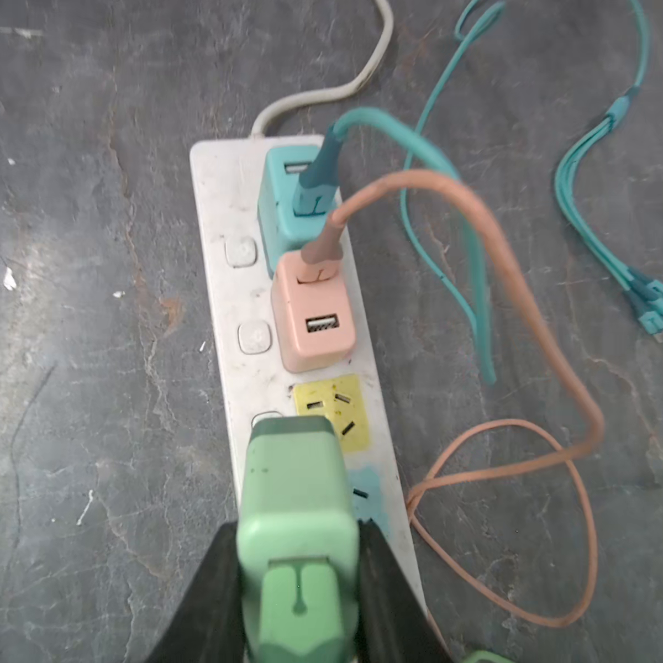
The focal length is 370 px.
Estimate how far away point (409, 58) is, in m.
0.271
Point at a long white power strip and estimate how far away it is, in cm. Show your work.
Position in the image: (258, 383)
Endpoints: (223, 390), (374, 359)
Size in pixels = sqrt((374 - 223)^2 + (390 - 359)^2) = 154 px
True size ≈ 7.7 cm
Distance = focal length * true size / size in pixels = 370 * 7.7 / 154 = 18.5 cm
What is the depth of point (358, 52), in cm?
26.4
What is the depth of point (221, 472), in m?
0.195
